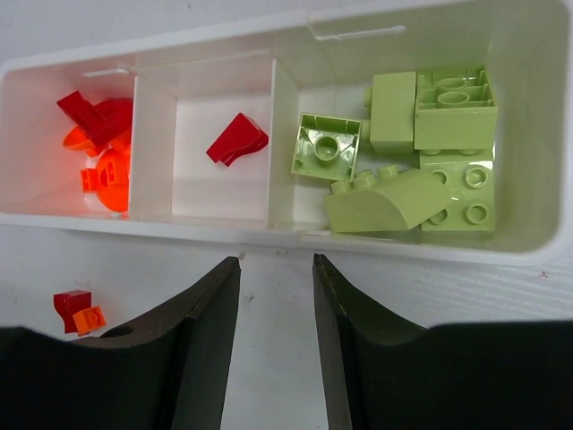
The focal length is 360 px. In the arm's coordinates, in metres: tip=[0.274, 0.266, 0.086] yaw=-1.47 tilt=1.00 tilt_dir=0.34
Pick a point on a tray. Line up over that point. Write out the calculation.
Tray: at (224, 228)
Going straight down, the gripper lands at: (316, 258)
Gap right in the image ≈ -0.025 m
Gap up in the image ≈ 0.016 m
Image right, in the arm's axes = (cos(yaw), sin(yaw)) = (cos(-1.47), sin(-1.47)) = (0.101, -0.995)
Image up, in the arm's axes = (-sin(yaw), cos(yaw)) = (0.995, 0.101)
Move = gap right × image right + gap up × image up = -0.025 × (0.101, -0.995) + 0.016 × (0.995, 0.101) = (0.013, 0.026) m
New position = tip + move = (0.274, 0.266) + (0.013, 0.026) = (0.287, 0.292) m
Length of the move = √(0.013² + 0.026²) = 0.029 m
Already lined up (within 0.02 m)? 0.029 ≥ 0.02, so no
